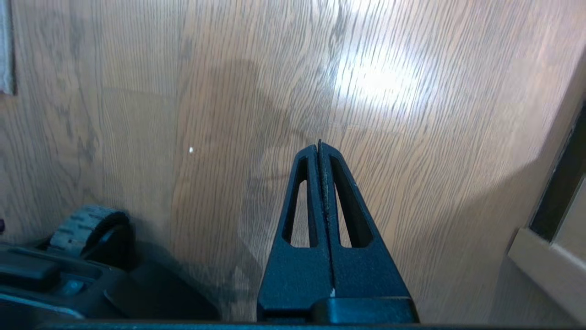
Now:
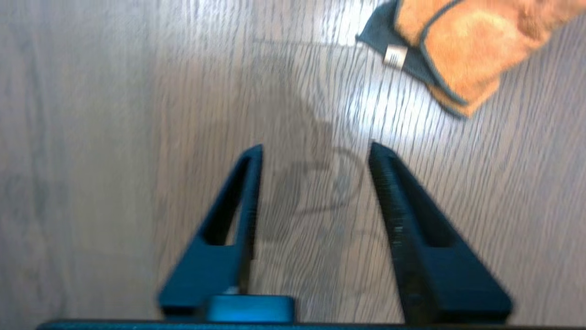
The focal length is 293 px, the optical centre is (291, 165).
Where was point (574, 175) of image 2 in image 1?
[511, 37]
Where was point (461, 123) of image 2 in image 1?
out of view
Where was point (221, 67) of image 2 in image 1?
out of view
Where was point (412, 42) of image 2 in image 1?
out of view
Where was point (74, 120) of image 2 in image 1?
out of view
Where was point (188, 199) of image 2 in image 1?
[211, 41]
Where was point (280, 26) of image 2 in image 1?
out of view
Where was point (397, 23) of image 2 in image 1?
out of view
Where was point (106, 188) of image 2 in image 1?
[138, 28]
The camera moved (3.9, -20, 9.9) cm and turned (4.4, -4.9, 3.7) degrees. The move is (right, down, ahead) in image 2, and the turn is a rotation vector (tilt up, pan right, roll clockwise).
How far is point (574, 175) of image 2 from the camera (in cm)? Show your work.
Match in image 1: (511, 37)
Lens distortion: too large to triangulate
Estimated depth ≈ 32.8 cm
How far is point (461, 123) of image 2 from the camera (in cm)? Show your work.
Match in image 1: out of view, so can't triangulate
Estimated depth ≈ 33.2 cm
